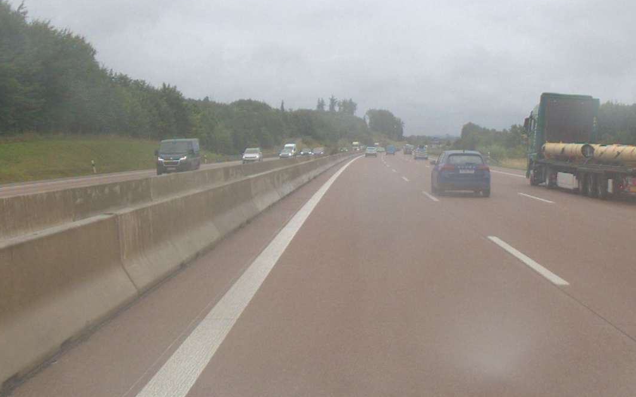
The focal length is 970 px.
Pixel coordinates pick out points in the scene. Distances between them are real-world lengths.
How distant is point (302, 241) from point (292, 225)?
2.84 metres

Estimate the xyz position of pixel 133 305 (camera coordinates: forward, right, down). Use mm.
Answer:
(9235, -1718, 955)

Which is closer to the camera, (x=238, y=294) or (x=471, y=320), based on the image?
(x=471, y=320)

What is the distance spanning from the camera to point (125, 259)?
987 centimetres

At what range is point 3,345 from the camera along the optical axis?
6.26 metres

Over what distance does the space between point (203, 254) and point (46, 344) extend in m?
6.72

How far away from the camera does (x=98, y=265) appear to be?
8.79 metres

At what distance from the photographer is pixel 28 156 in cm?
8055

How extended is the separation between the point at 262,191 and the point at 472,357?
54.3 ft

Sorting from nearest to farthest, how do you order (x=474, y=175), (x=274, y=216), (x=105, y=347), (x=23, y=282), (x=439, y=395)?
1. (x=439, y=395)
2. (x=23, y=282)
3. (x=105, y=347)
4. (x=274, y=216)
5. (x=474, y=175)

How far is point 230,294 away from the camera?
1010cm

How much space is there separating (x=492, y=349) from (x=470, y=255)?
651cm

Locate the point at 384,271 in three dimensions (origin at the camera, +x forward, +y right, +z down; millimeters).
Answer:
(12188, 836, 881)

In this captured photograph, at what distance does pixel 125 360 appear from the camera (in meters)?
7.07

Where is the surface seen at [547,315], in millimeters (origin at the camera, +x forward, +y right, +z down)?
(8977, 2145, 1044)

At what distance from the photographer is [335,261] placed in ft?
43.3

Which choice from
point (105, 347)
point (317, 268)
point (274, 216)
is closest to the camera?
point (105, 347)

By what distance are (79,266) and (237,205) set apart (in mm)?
10441

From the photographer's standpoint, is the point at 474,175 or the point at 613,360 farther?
the point at 474,175

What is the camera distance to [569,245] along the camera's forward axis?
1592 centimetres

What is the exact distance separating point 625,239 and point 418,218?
5.42 metres

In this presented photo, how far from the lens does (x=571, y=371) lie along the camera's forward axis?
673 cm

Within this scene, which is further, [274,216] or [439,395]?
[274,216]
